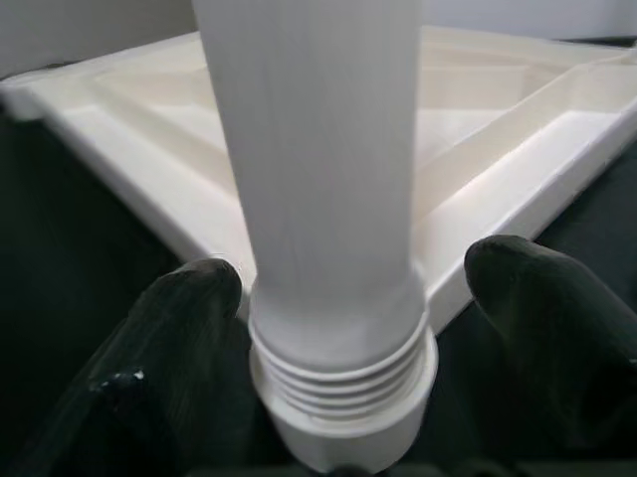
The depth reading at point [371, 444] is 84 millimetres.
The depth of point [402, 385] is 80 millimetres.
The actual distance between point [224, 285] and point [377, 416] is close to 42 millimetres.
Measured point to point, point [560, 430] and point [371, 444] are 36 millimetres apart.
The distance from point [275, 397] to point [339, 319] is 30 millimetres.
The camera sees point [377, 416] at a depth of 82 millimetres.
